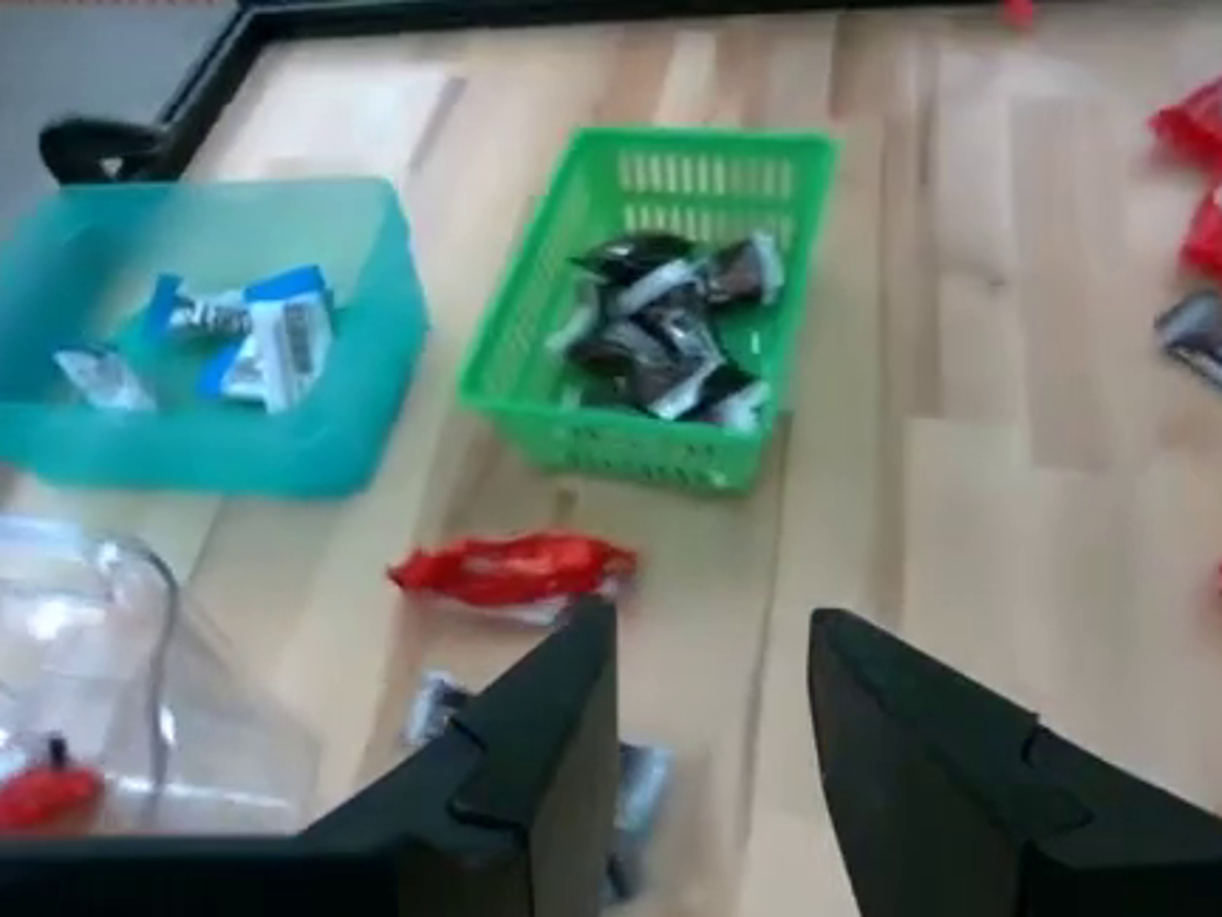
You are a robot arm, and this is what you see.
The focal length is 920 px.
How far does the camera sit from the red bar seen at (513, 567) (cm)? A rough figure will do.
around 32 centimeters
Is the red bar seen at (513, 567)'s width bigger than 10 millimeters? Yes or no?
yes
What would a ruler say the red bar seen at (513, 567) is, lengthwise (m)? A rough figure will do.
around 0.08 meters
